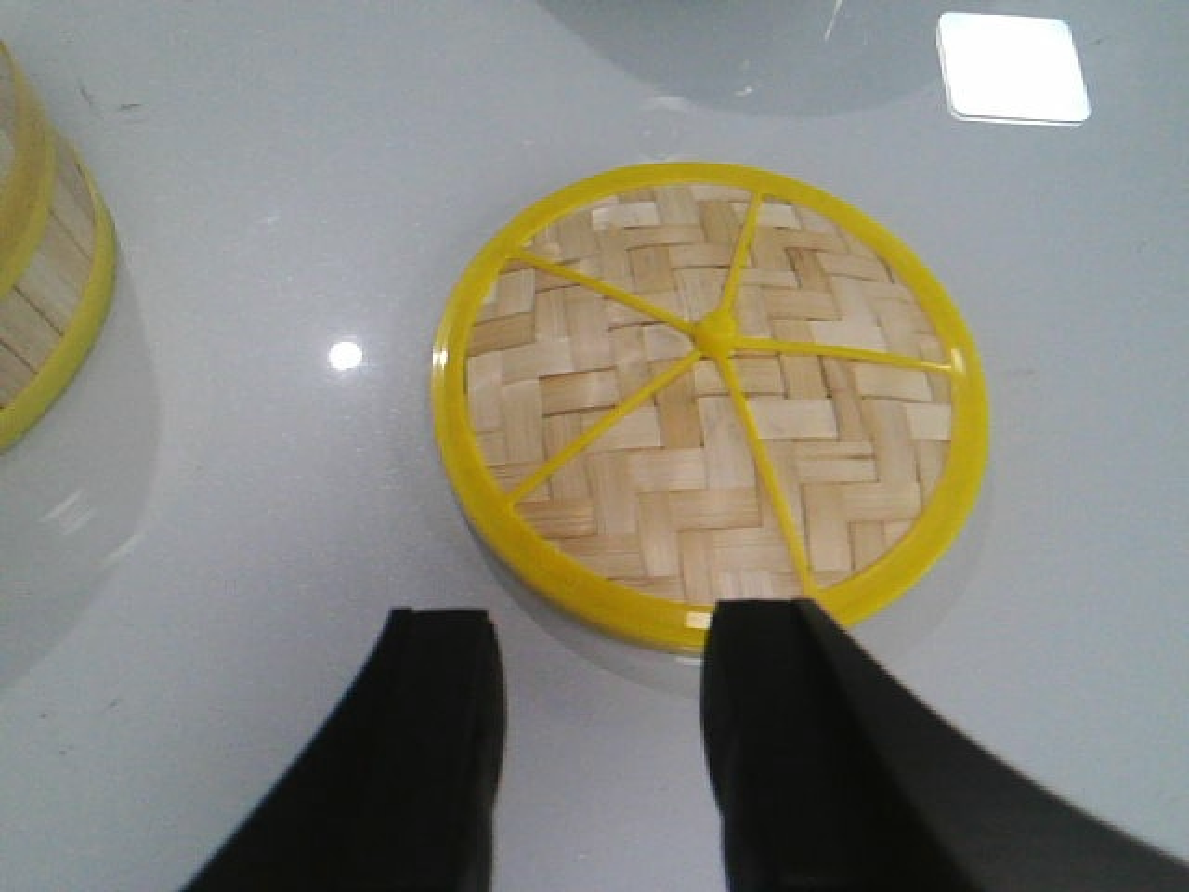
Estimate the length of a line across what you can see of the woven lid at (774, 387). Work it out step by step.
Actual size ≈ 21.9 cm
Edges: (442, 447), (974, 352)
Apparent size = √((974 - 442)² + (447 - 352)²) = 540 px
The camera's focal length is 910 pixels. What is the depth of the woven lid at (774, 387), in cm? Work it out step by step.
Depth = focal length × actual size / apparent size = 910 × 21.9 / 540 = 36.9 cm
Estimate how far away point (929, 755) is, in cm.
7.8
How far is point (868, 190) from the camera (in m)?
0.439
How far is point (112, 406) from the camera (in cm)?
37.5
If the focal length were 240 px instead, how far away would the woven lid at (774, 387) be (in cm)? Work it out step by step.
Depth = focal length × actual size / apparent size = 240 × 21.9 / 540 = 9.7 cm
